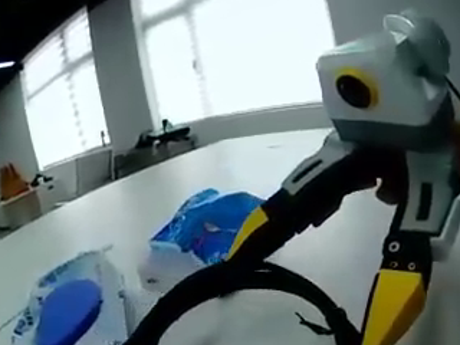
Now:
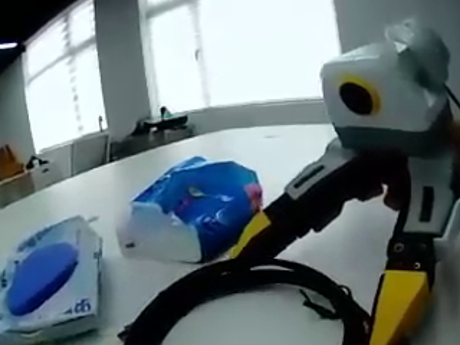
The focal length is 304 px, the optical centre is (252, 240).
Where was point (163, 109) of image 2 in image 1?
[164, 122]
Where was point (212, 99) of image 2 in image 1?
[212, 109]
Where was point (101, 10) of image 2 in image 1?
[96, 25]
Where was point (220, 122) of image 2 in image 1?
[222, 132]
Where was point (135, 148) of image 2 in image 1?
[140, 163]
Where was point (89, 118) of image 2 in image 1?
[91, 133]
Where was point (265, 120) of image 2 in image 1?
[266, 126]
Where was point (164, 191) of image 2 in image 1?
[182, 231]
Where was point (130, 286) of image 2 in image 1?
hidden
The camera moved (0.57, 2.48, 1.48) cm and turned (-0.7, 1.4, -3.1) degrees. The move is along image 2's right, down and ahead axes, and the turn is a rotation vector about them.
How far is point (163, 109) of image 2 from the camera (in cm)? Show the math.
Match in image 1: (164, 122)
Lens distortion: too large to triangulate
Depth by eye ≈ 236.4 cm
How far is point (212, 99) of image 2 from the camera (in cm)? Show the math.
Match in image 1: (212, 109)
Lens distortion: too large to triangulate
Depth by eye ≈ 223.4 cm
